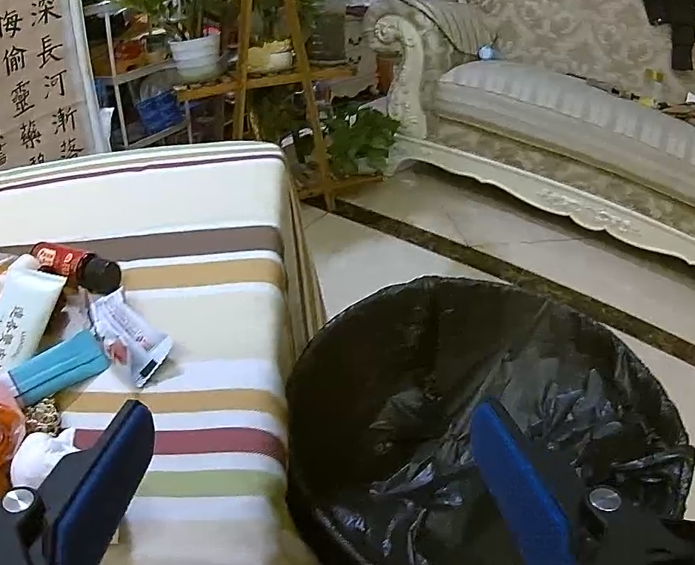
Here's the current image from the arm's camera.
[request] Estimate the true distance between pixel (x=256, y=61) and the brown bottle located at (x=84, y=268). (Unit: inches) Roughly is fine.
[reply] 44 in
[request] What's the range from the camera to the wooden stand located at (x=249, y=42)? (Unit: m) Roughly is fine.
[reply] 1.17 m
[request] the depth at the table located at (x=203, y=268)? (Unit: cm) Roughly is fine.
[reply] 26 cm
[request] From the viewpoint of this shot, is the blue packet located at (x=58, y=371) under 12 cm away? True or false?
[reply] false
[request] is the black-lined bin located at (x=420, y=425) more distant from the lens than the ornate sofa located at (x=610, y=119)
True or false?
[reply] false
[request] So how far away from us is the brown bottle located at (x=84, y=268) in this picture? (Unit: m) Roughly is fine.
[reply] 0.24 m
